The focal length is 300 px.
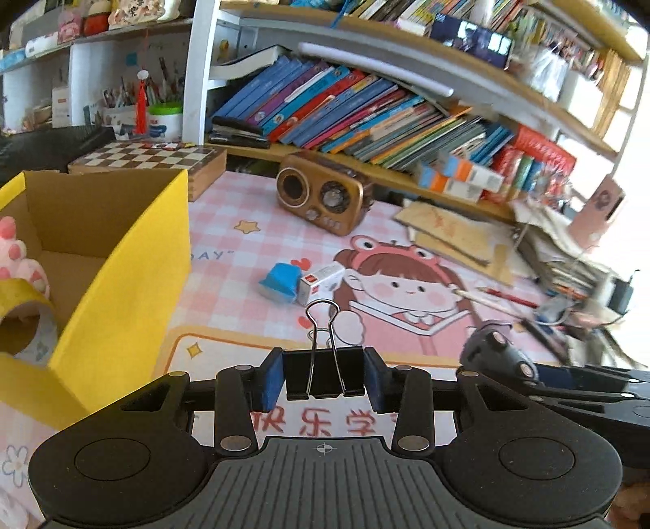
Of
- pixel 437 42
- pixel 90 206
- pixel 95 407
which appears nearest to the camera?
pixel 95 407

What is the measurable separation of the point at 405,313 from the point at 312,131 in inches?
16.82

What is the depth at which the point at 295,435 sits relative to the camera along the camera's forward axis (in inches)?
8.21

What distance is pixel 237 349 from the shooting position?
25.5 centimetres

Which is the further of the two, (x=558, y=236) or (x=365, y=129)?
(x=365, y=129)

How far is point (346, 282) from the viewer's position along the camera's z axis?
14.05 inches

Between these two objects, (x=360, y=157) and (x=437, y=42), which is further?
(x=360, y=157)

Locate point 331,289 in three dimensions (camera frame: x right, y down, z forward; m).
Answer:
(0.006, 0.009, 0.334)

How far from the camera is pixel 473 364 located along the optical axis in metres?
0.184

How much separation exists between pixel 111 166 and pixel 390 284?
0.475m

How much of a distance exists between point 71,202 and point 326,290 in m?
0.308

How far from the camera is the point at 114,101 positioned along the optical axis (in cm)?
54.9

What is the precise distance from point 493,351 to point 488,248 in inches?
15.34

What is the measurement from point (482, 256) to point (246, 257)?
1.235 ft

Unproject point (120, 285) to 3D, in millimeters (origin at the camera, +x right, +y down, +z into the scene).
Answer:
(-124, 3, 153)

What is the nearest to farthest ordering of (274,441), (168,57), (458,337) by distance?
(274,441) → (458,337) → (168,57)

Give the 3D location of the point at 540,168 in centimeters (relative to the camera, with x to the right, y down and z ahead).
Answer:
(50.7, -26.7, 55.3)

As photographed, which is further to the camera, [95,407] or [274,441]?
[95,407]

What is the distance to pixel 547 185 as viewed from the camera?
0.527 m

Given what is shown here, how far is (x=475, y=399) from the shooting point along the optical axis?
74 millimetres

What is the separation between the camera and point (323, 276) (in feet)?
1.006

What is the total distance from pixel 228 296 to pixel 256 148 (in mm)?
373

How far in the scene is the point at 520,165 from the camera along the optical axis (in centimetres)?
61.9
